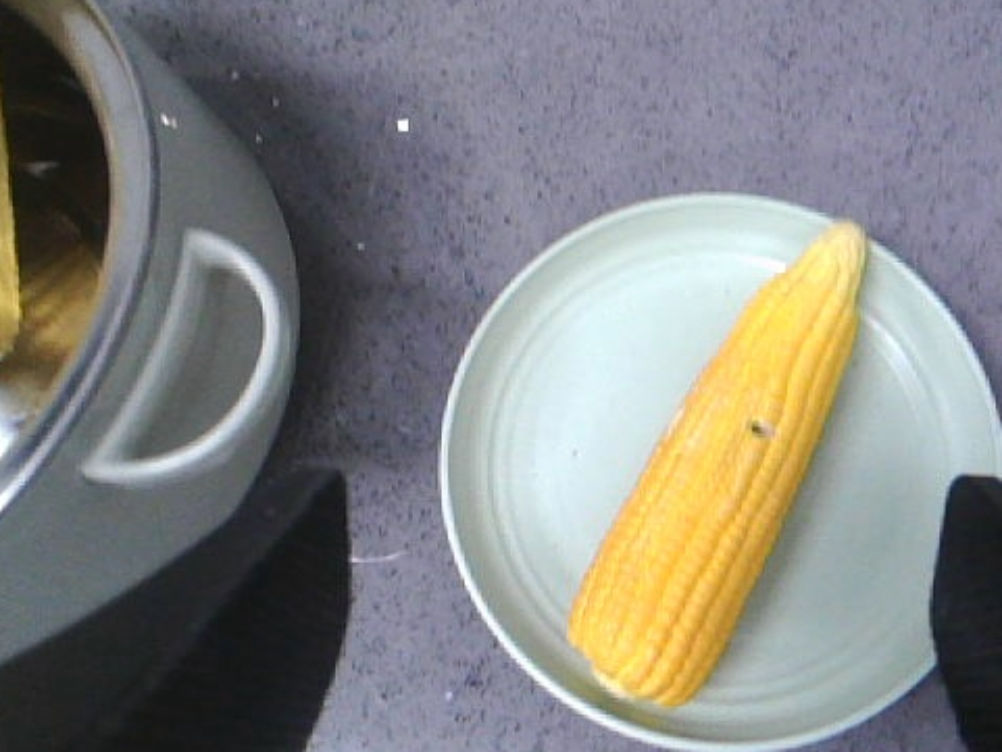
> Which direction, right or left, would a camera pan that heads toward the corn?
Right
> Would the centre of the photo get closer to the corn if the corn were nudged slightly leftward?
Yes
